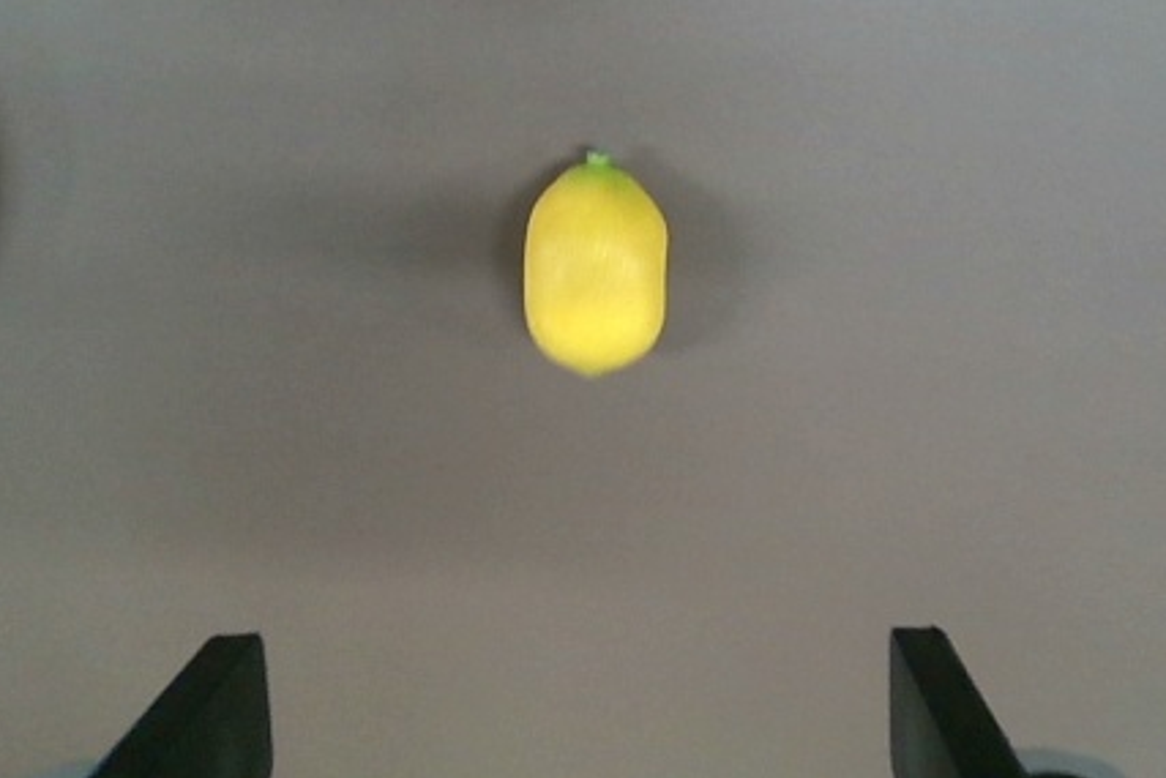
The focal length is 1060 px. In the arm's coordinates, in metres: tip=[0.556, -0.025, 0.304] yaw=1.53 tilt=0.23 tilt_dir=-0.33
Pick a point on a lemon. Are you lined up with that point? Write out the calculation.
Lemon: pixel (599, 230)
Where the gripper would land: (666, 162)
Error right in the picture ≈ -0.024 m
Error up in the picture ≈ -0.015 m
Picture right, in the arm's axes = (cos(yaw), sin(yaw)) = (cos(1.53), sin(1.53)) = (0.041, 0.999)
Picture up, in the arm's axes = (-sin(yaw), cos(yaw)) = (-0.999, 0.041)
Move = error right × picture right + error up × picture up = -0.024 × (0.041, 0.999) + (-0.015) × (-0.999, 0.041) = (0.014, -0.025) m
New position = tip + move = (0.556, -0.025) + (0.014, -0.025) = (0.570, -0.050) m
Distance to move = √(0.014² + (-0.025)²) = 0.029 m
Lined up (within 0.02 m)? 0.029 ≥ 0.02, so no
